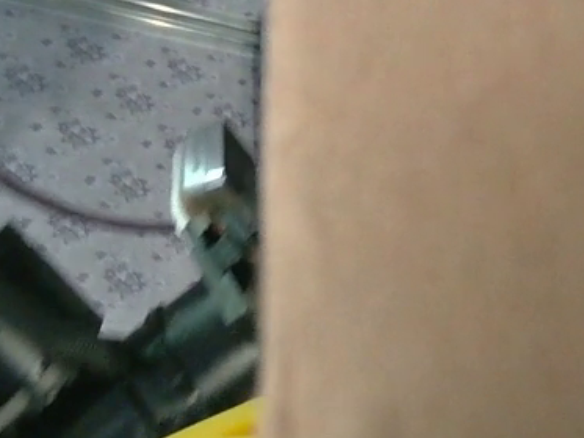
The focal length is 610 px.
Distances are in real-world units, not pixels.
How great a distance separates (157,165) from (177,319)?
52.8 cm

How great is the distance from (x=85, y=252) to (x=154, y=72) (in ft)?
0.845

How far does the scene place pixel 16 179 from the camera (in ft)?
2.238

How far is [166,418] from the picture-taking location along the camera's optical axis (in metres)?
0.252

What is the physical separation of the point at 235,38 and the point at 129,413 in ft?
2.252

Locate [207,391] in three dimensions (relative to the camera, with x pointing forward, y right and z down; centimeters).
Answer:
(25.2, -3.5, 7.0)

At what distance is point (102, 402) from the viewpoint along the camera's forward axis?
0.256 meters

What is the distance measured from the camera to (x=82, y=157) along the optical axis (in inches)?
28.41

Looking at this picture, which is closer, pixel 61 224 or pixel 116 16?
pixel 61 224

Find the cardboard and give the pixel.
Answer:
(522, 210)

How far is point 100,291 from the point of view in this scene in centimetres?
69.0

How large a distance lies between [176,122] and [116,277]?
217mm

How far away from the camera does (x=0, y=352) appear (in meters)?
0.231

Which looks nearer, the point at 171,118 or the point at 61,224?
the point at 61,224

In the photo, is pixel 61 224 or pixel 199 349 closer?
pixel 199 349

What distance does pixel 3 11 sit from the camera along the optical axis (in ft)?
2.386

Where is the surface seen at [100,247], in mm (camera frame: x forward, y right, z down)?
(703, -220, 33)

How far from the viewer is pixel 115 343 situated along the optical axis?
0.263m
